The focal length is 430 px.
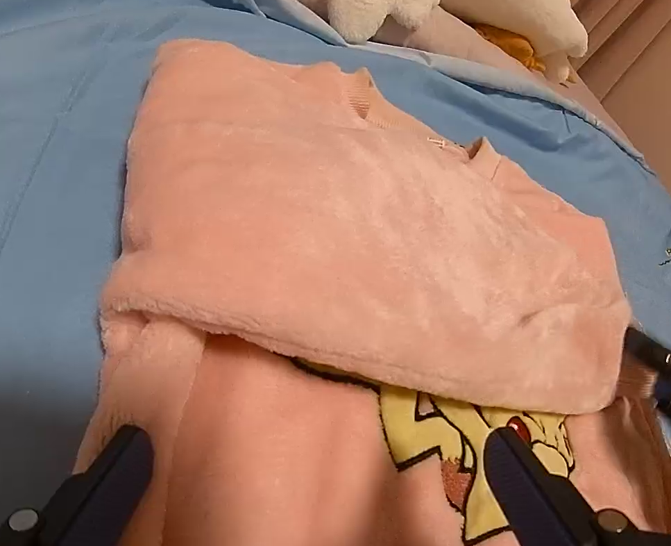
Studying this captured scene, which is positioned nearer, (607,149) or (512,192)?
(512,192)

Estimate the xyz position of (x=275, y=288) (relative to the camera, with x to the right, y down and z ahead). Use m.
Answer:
(-0.018, 0.005, 0.127)

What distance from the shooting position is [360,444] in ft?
0.436

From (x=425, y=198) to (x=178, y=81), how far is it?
0.126 meters

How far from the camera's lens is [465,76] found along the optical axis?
1.298 ft

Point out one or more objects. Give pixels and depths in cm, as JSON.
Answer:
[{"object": "pink fleece sweater", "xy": [323, 249], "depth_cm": 14.2}]

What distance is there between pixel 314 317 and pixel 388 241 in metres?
0.049

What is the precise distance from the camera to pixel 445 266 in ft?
0.573

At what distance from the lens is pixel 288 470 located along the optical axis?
0.115 metres

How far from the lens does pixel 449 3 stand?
474 mm

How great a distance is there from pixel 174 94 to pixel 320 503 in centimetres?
17.2

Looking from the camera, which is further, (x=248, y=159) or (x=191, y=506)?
(x=248, y=159)

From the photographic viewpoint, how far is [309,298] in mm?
131

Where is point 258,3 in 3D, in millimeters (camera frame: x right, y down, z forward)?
(-65, -239, 316)

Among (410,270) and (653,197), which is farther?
(653,197)

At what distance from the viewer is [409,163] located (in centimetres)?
19.4

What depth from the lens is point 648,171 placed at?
66.1 centimetres

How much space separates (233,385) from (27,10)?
0.918 ft
